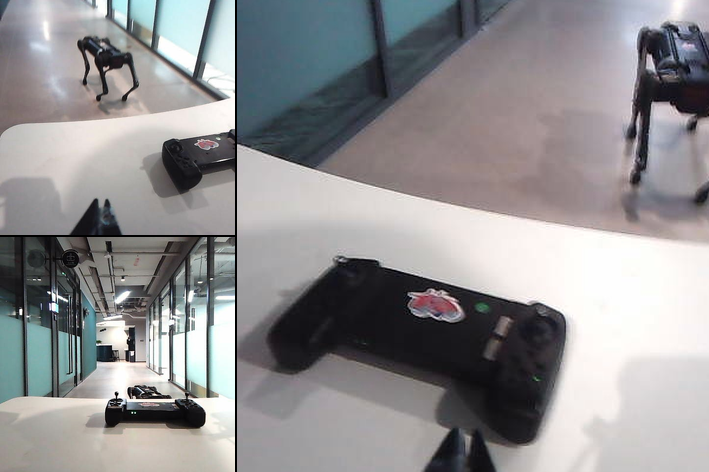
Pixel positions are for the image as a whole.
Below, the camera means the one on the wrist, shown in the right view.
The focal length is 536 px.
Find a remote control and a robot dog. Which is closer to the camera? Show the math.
Remote control: pixel (426, 329), depth ≈ 41.7 cm
Robot dog: pixel (685, 92), depth ≈ 161.9 cm
Comparison: 41.7 < 161.9
Answer: remote control
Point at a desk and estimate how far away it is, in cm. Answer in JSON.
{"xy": [661, 337], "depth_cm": 45.3}
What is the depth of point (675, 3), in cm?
391.7
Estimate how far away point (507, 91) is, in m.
2.613
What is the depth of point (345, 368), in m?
0.420
